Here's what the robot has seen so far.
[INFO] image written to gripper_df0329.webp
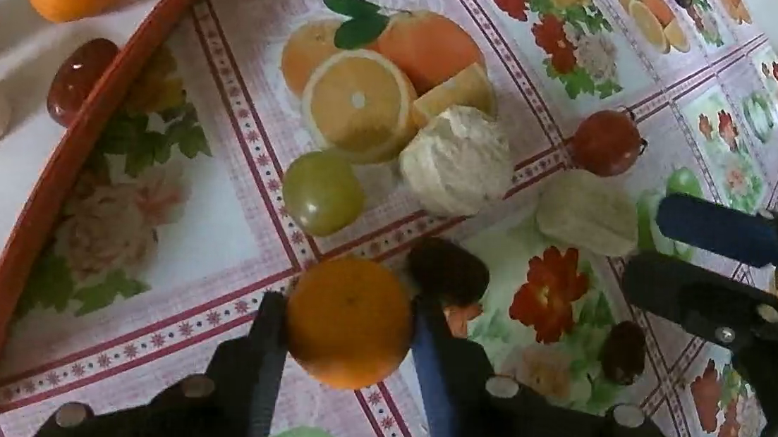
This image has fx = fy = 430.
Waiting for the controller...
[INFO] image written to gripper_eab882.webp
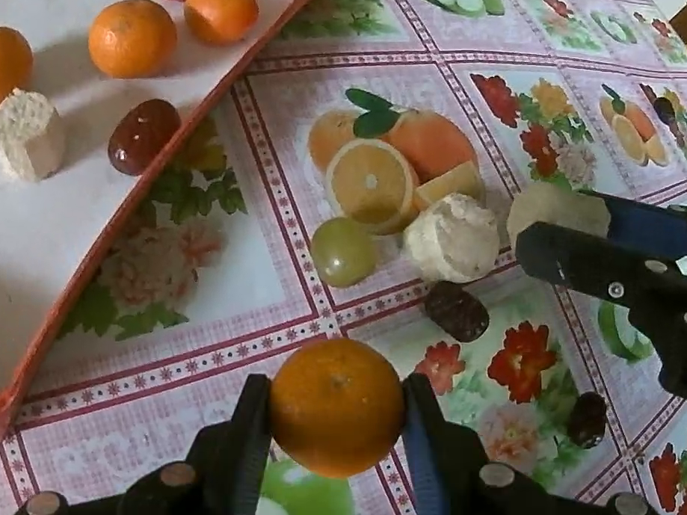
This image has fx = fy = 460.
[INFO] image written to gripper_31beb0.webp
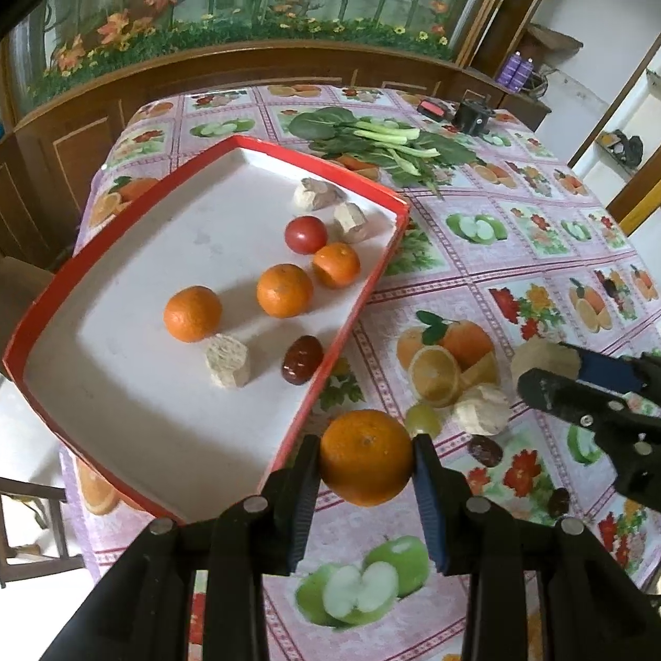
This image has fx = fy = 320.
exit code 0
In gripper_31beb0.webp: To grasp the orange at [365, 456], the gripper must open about 3.2 centimetres.
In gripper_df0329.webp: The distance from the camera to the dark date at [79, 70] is 10.9 centimetres.
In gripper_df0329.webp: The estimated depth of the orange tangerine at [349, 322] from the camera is 10.2 centimetres.
